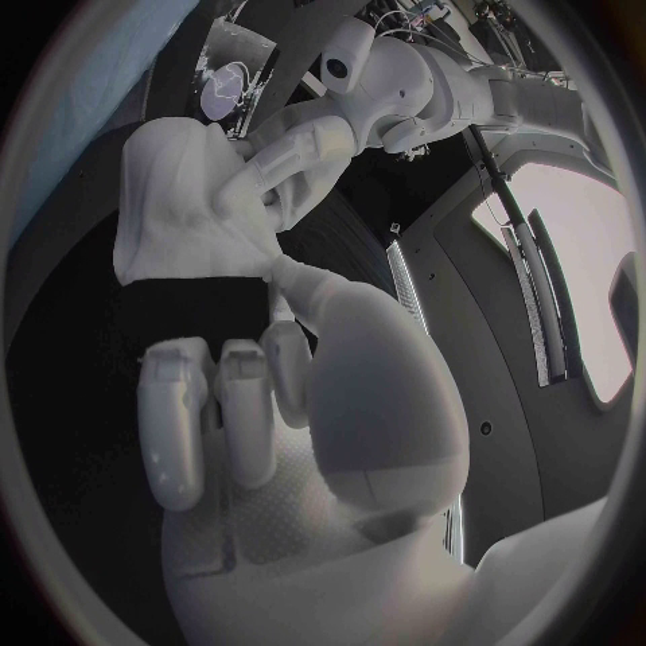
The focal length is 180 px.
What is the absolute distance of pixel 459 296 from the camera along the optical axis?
1.549 m

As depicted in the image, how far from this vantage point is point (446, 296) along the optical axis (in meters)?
1.700

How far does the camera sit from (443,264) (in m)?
1.837

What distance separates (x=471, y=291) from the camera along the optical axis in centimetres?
142.7

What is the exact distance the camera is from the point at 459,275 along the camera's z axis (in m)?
1.601

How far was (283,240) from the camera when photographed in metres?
1.036

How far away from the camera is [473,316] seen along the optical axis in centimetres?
136.0
